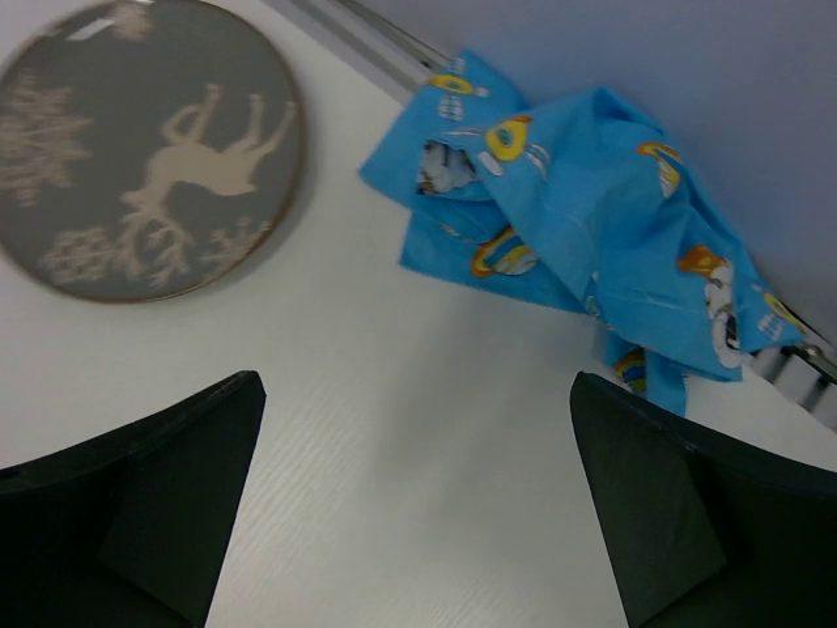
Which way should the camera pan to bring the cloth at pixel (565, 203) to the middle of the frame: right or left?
Right
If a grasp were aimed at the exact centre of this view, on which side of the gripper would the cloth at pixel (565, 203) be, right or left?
Right
